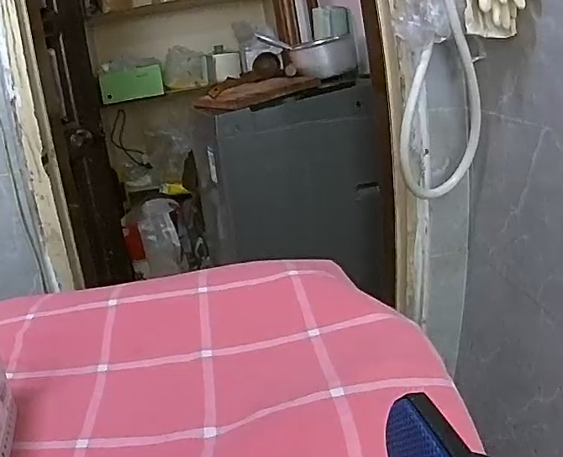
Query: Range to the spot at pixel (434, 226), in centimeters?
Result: 105.0cm
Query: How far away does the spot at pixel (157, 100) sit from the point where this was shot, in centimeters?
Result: 205.9cm
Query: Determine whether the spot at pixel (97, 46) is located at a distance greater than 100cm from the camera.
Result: yes
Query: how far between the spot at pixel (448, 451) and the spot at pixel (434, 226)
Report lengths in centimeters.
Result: 100.3cm
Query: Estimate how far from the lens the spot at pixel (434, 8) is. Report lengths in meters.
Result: 0.783m
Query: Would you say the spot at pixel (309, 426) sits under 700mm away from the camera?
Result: yes
